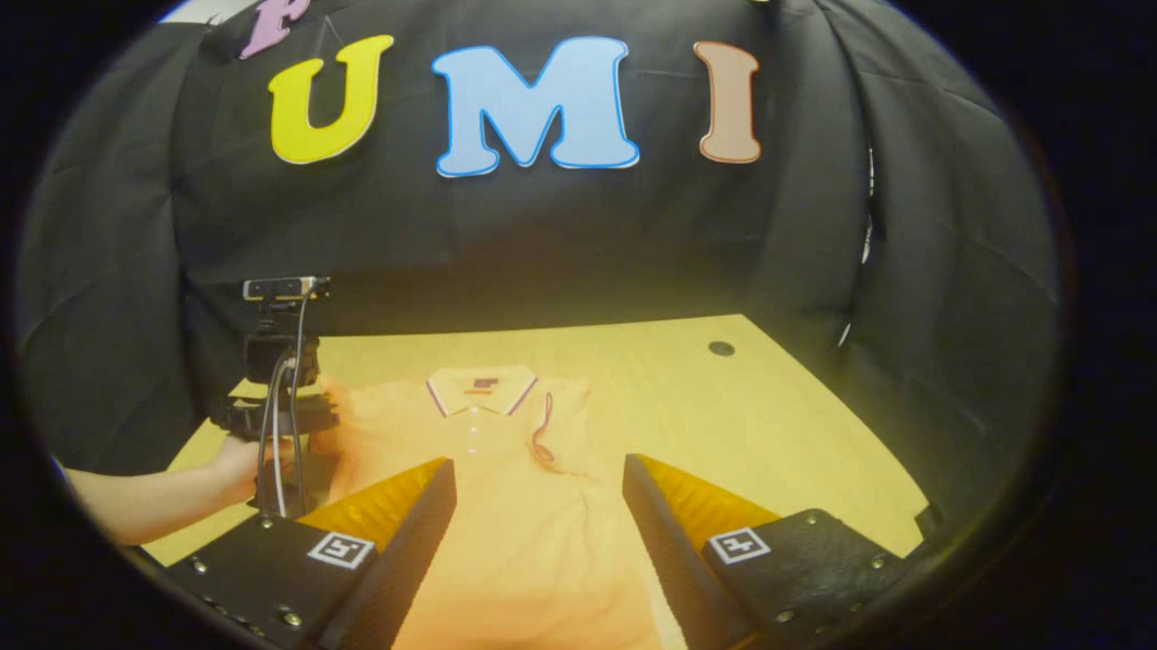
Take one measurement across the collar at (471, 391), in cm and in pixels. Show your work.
Physical span ≈ 15.6 cm
Opposite edges: (431, 393), (530, 389)
Apparent span = √((530 - 431)² + (393 - 389)²) = 99 px
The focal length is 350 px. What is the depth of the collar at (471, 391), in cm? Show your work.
Depth = focal length × physical span / apparent span = 350 × 15.6 / 99 = 55.2 cm
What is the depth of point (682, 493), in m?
0.105
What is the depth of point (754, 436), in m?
0.393
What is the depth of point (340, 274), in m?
0.620
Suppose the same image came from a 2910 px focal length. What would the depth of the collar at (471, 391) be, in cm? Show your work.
Depth = focal length × physical span / apparent span = 2910 × 15.6 / 99 = 458.5 cm
